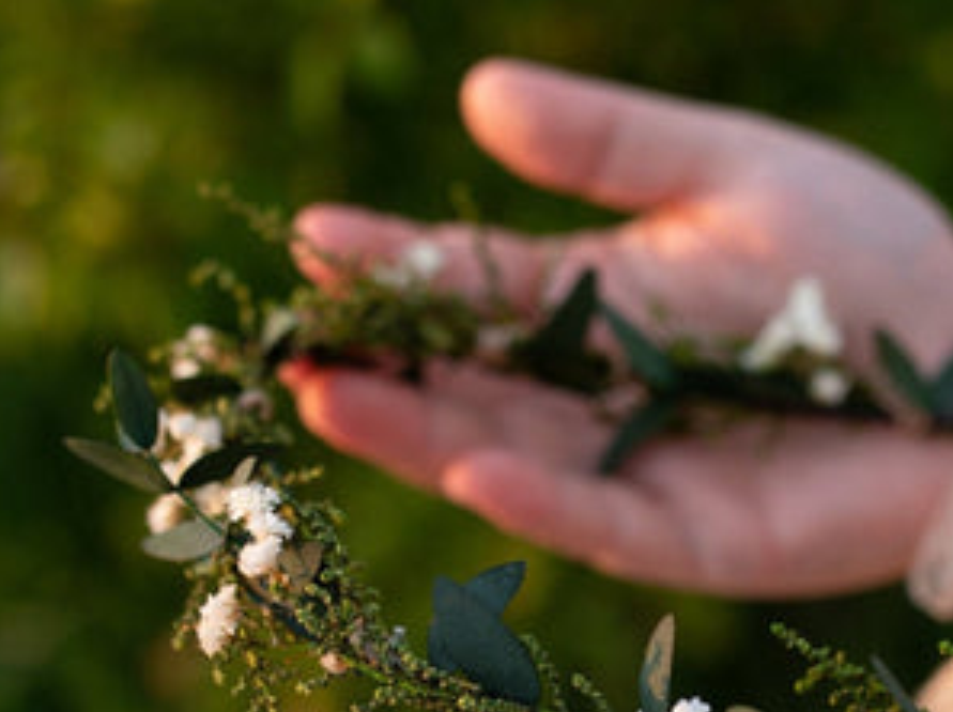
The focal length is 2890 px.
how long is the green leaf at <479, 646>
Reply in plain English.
2.7 centimetres or so.
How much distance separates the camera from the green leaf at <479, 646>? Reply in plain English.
Estimated at 50.5 centimetres.
